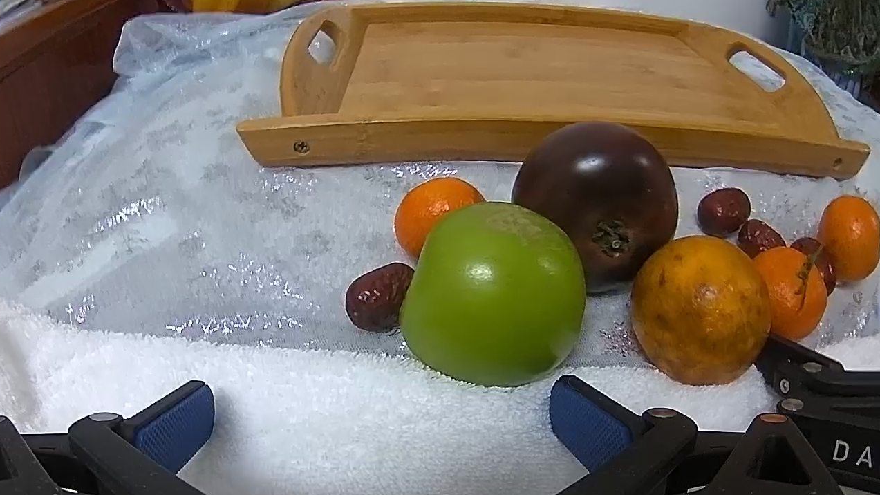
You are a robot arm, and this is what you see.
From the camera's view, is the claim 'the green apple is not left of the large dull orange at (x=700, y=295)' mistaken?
yes
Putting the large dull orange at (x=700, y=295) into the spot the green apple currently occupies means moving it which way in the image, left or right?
left
